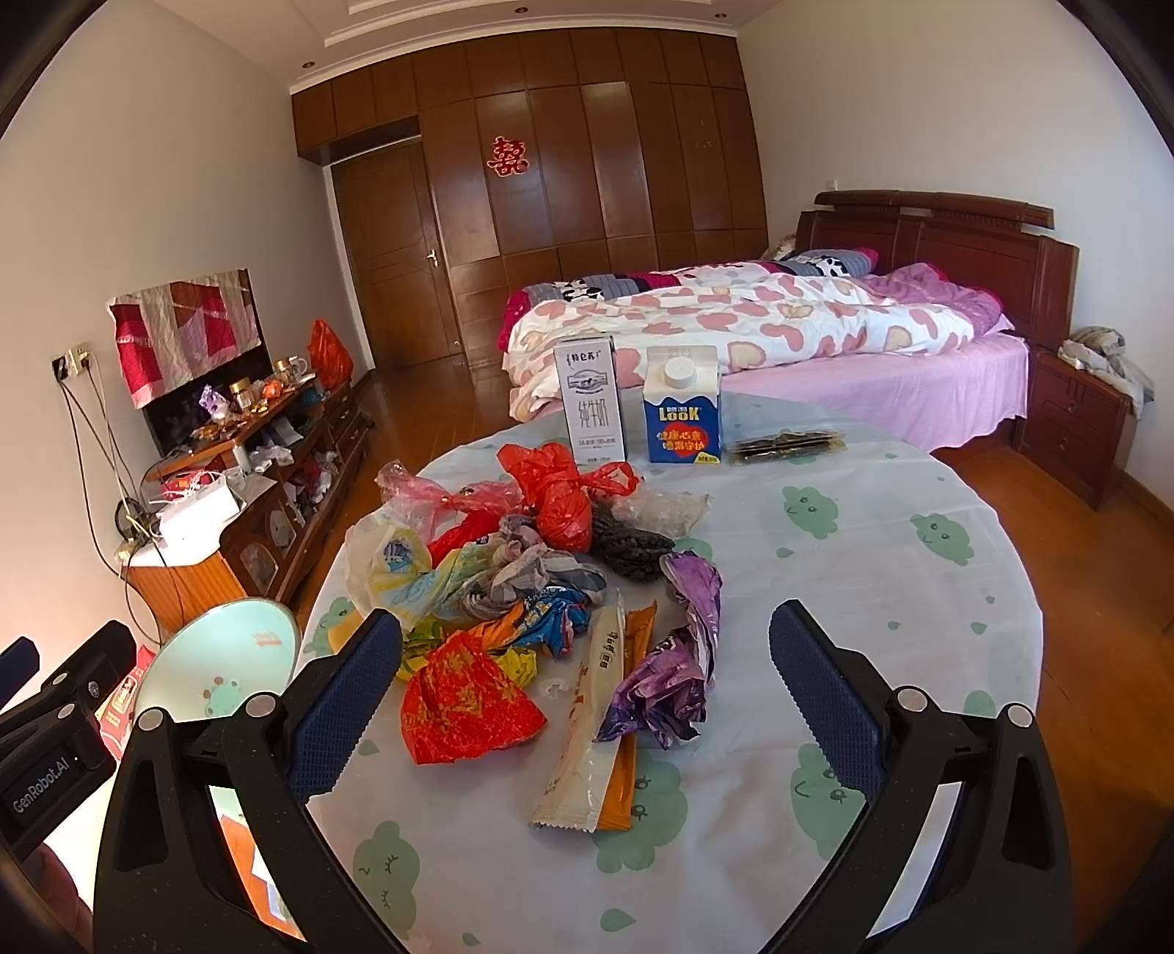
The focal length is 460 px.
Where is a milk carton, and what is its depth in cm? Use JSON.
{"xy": [593, 401], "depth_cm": 43.9}
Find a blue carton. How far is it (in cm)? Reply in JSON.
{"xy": [683, 412], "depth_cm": 42.4}
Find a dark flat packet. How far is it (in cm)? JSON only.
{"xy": [789, 445], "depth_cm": 41.2}
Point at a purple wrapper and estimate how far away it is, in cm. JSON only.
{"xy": [668, 676], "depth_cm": 18.4}
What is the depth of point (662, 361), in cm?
42.7
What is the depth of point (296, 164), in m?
2.334
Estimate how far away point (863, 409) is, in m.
1.065
